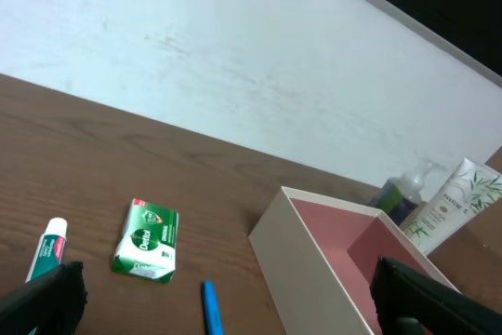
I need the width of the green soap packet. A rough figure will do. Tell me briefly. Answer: Maybe 5 cm.
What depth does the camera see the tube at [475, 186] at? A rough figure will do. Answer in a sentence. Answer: It's 45 cm away.
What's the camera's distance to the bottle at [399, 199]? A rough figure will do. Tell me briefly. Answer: 57 cm from the camera.
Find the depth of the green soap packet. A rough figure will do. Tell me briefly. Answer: Maybe 28 cm.
